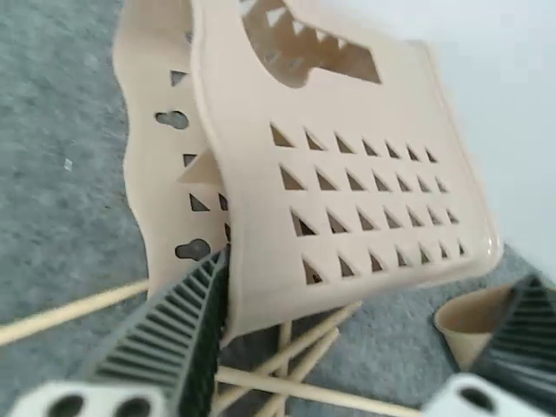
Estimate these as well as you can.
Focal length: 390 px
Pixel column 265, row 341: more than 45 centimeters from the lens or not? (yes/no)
no
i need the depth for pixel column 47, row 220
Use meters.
0.15
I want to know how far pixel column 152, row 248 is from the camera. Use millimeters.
173
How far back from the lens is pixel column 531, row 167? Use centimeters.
29
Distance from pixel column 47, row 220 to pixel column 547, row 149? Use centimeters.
31
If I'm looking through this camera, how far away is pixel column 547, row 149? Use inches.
11
